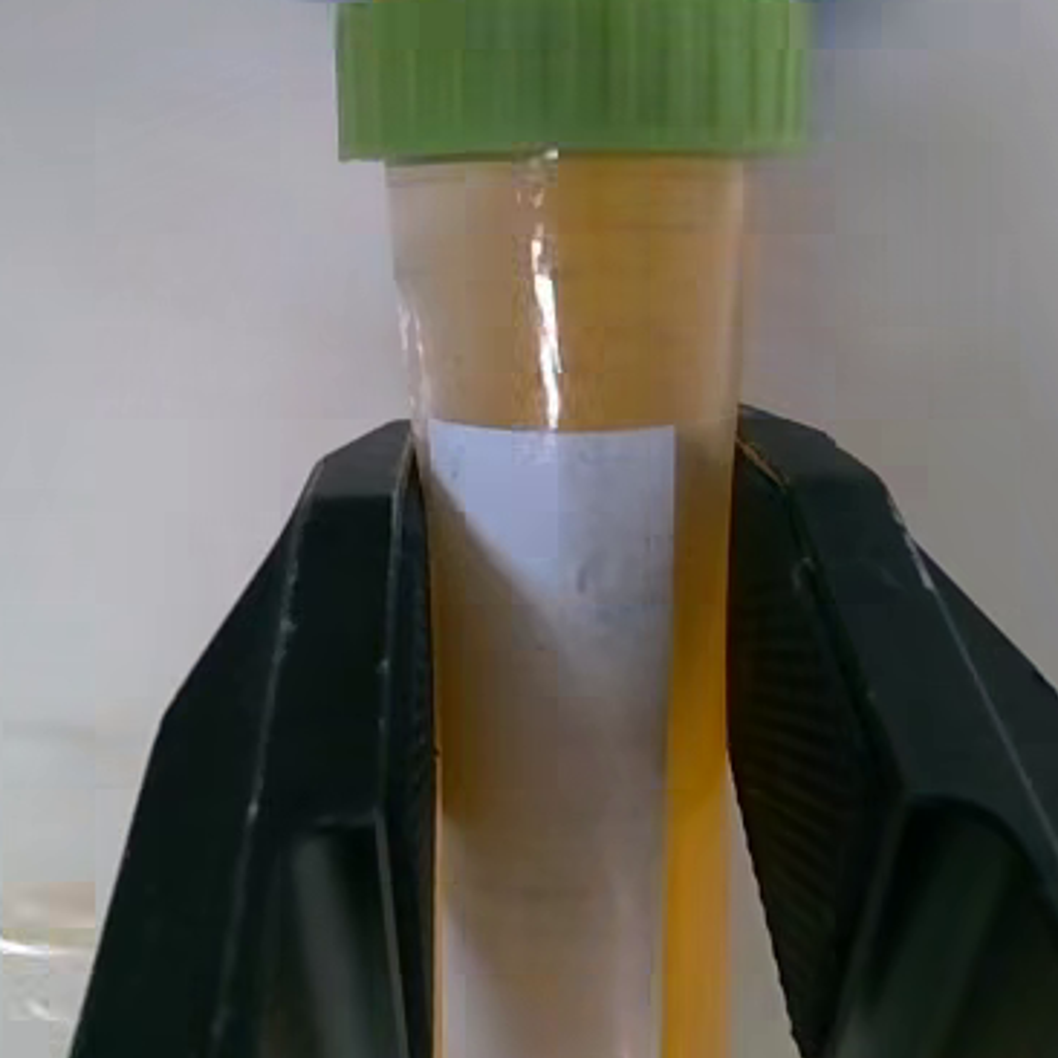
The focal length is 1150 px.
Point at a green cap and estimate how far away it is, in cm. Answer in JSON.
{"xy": [487, 56], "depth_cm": 7.1}
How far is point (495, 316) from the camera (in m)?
0.076
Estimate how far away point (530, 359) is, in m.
0.075
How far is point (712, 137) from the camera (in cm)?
7.3
